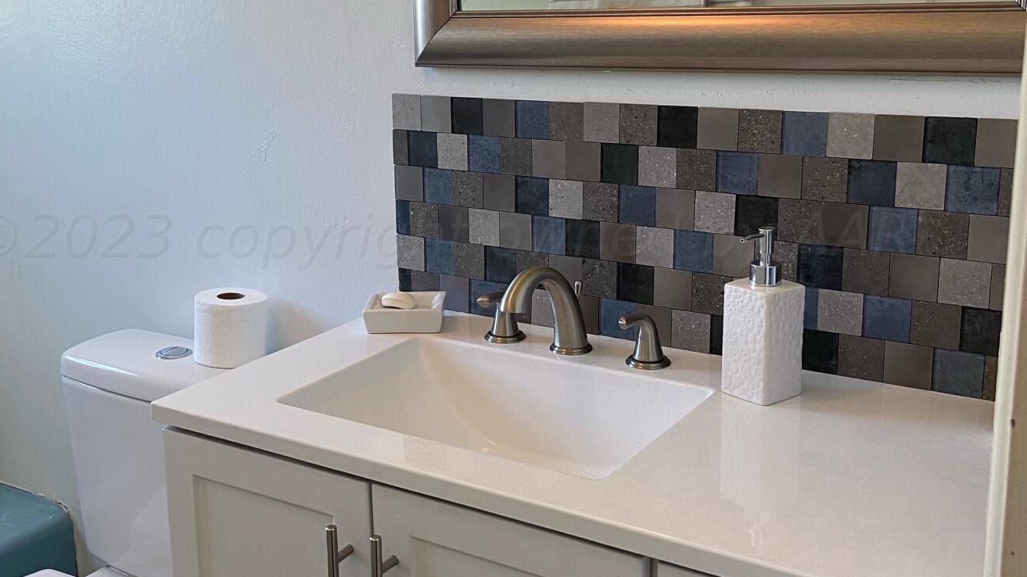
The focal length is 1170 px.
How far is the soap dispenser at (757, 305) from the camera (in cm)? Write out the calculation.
Endpoints: (767, 227), (759, 405)
Physical size ~ 20.3 cm
Size in the image = sqrt((767 - 759)**2 + (405 - 227)**2) = 178 px
Distance = focal length * physical size / size in the image = 1170 * 20.3 / 178 = 133.4 cm
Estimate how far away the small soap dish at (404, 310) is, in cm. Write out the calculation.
Endpoints: (363, 312), (443, 312)
Physical size ~ 11.0 cm
Size in the image = 443 - 363 = 80 px
Distance = focal length * physical size / size in the image = 1170 * 11.0 / 80 = 160.9 cm
